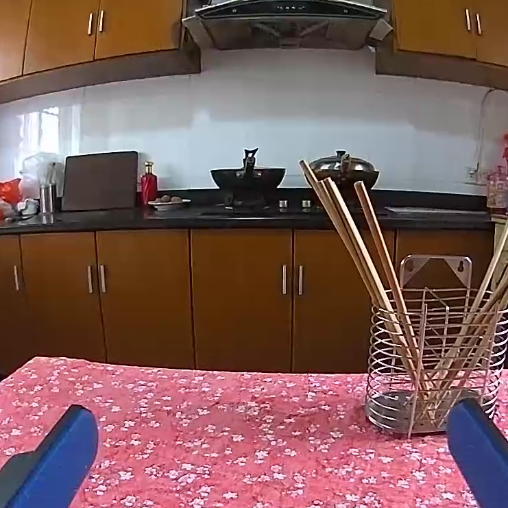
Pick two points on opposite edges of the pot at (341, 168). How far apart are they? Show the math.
Physical size ≈ 25.8 cm
Opposite edges: (317, 159), (375, 183)
Size in the image = √((375 − 317)² + (183 − 159)²) = 63 px
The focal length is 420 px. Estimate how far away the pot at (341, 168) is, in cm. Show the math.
Distance from the camera = focal length × physical size / size in the image = 420 × 25.8 / 63 = 172.0 cm
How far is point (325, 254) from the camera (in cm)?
150.0
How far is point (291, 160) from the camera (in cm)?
196.7
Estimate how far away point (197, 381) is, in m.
0.500
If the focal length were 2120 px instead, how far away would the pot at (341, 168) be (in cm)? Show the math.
Distance from the camera = focal length × physical size / size in the image = 2120 × 25.8 / 63 = 868.2 cm
